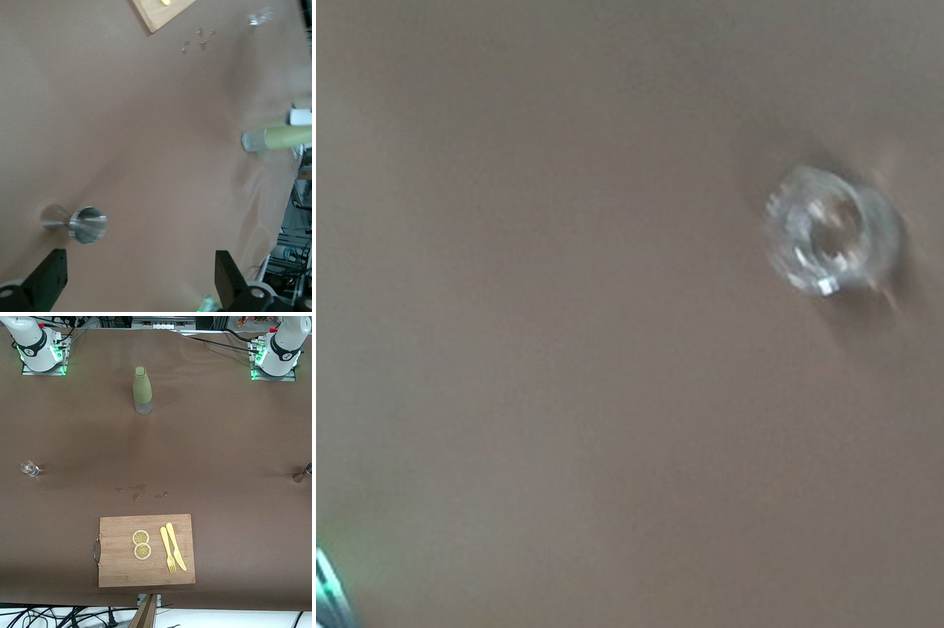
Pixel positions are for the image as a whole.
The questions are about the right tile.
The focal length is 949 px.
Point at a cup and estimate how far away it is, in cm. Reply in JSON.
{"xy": [830, 233], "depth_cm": 45.7}
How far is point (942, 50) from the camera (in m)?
0.426
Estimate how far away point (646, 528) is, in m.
0.540
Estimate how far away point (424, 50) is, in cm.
58.7
